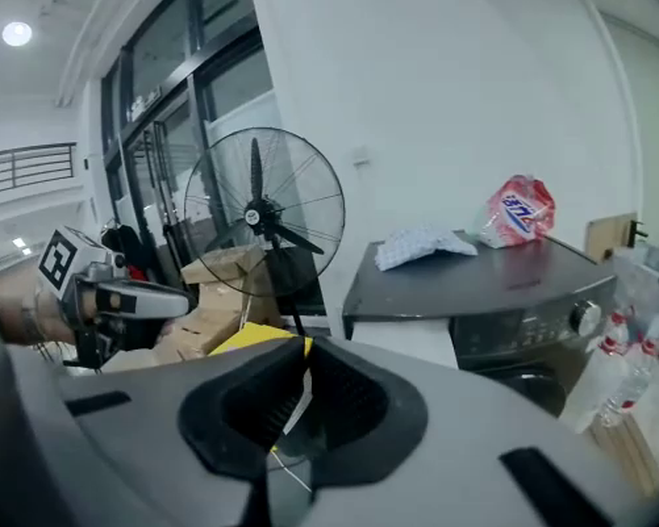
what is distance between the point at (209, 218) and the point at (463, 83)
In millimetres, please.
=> 2094 mm
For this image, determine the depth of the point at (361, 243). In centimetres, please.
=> 108 cm
